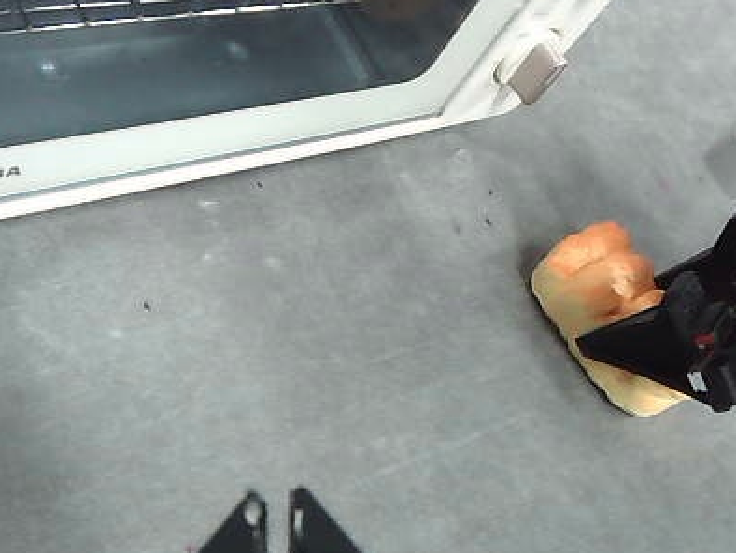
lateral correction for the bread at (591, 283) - Right.
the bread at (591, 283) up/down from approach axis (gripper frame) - Down 7.0 centimeters.
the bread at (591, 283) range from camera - 44.6 centimeters.
